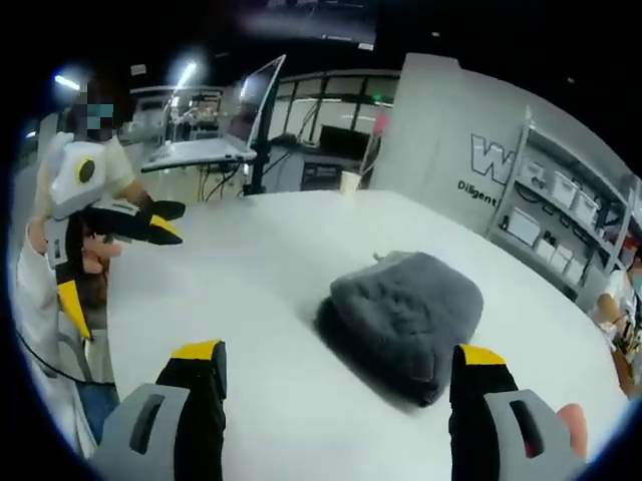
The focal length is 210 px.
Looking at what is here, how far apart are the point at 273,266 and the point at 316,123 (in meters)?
4.272

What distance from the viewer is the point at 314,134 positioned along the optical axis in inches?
151.05

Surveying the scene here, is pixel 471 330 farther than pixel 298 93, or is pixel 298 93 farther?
pixel 298 93

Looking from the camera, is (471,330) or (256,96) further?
(256,96)

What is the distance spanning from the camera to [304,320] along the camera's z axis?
23.9 centimetres

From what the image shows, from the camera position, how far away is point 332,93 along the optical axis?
3258 millimetres

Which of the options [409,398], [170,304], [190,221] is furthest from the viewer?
[190,221]

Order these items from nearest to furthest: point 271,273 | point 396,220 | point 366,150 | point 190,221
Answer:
1. point 271,273
2. point 190,221
3. point 396,220
4. point 366,150

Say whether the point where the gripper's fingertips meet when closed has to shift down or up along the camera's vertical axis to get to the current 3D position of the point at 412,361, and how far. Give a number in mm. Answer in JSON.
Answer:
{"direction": "down", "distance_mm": 40}

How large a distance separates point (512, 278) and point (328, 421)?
716 mm

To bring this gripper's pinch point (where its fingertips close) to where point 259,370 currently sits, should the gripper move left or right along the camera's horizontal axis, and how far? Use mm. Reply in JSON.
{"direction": "left", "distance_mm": 80}

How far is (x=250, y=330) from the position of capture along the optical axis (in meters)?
0.206

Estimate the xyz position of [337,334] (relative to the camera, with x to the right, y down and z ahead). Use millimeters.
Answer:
(6, 97, 231)

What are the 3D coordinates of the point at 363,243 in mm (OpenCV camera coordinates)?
(68, -16, 459)

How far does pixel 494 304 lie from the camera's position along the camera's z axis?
14.14 inches

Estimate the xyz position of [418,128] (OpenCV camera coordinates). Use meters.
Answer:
(1.086, -1.531, 2.195)

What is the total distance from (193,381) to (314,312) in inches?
7.71

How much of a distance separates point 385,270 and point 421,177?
2574mm

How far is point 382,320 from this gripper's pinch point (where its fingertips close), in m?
0.076

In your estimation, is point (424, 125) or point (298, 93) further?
point (298, 93)

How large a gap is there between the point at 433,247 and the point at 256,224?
464 mm

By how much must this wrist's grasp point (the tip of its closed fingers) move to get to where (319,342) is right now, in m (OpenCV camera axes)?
(-0.025, 0.045, 0.089)

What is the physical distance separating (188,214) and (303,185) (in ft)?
6.386

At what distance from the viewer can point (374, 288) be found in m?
0.229

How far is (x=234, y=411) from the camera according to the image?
12.5cm

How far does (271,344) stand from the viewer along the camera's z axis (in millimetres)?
198

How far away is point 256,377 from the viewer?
0.161 metres
